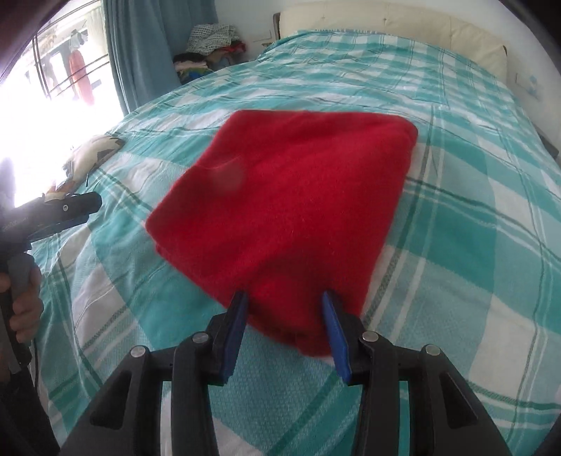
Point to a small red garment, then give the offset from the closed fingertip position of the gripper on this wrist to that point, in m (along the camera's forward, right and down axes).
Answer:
(290, 210), offset (0.015, 0.004, -0.058)

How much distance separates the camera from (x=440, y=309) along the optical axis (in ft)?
0.364

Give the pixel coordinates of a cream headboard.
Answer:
[420,27]

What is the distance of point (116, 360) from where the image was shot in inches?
4.70

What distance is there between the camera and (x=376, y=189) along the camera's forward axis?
147mm

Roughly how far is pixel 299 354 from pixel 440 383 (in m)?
0.082

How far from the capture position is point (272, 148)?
19.9cm

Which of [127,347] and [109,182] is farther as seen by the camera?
[109,182]

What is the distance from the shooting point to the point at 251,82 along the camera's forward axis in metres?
0.554

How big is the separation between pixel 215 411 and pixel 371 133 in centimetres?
27.1

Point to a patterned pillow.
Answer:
(94, 154)

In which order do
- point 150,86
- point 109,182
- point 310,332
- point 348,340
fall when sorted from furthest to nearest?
point 150,86 → point 109,182 → point 310,332 → point 348,340

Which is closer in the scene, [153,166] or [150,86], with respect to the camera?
[153,166]

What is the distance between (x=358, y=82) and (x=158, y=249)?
0.655 meters

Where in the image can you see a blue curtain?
[140, 52]

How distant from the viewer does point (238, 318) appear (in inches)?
3.73

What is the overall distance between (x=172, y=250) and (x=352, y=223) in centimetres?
13.3

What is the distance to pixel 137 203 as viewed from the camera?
240mm

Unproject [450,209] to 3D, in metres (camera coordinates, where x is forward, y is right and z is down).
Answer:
(0.154, 0.154, -0.030)

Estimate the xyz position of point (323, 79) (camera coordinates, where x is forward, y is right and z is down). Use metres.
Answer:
(0.500, 0.119, -0.483)

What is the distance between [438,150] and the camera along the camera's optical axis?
20.1 centimetres
